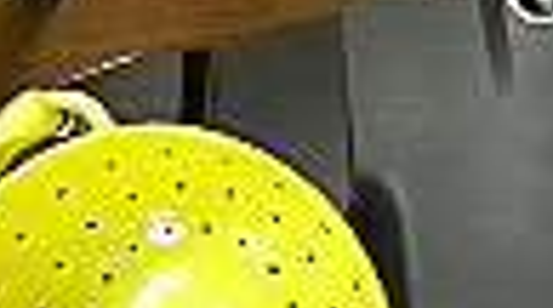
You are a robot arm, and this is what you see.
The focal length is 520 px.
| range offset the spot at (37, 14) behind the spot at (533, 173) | 24.1 inches. |
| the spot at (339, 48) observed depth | 20.8 inches. |
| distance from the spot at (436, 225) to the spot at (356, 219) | 2.5 inches. |
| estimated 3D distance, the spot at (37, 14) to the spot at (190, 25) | 13.9 inches. |
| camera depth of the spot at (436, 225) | 15.7 inches. |
